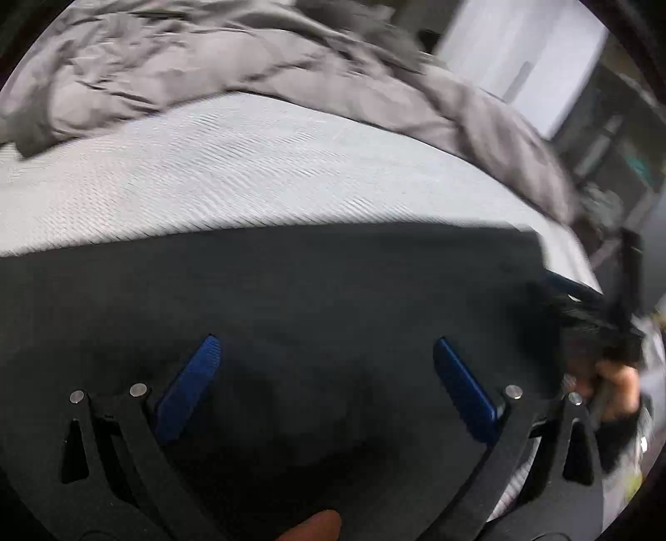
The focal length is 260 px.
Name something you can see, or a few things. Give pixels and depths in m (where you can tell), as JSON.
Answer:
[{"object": "black pants", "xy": [312, 300], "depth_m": 0.182}, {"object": "white patterned mattress", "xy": [250, 175]}, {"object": "crumpled grey blanket", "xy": [167, 71]}]

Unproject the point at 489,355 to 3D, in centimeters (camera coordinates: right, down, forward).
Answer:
(15.8, 8.5, 20.3)

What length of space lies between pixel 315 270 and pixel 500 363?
8.03 inches

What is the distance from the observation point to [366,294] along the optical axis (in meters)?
0.200

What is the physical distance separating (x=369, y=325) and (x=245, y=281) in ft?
0.311

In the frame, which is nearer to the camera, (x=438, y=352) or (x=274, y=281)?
(x=438, y=352)

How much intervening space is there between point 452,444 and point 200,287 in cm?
21.2

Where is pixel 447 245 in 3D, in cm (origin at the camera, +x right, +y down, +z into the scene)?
(14.2, -2.6, 27.7)

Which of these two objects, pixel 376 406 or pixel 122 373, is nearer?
pixel 122 373

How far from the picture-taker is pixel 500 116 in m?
0.387

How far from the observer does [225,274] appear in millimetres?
170

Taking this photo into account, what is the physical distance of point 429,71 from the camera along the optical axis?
1.223ft

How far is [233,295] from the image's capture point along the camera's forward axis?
16.3 centimetres

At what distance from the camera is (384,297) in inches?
8.03

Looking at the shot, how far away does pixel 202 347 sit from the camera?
0.318 ft

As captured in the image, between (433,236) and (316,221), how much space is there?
0.140 meters

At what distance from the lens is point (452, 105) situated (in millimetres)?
390

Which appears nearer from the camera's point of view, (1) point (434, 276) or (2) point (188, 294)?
(2) point (188, 294)
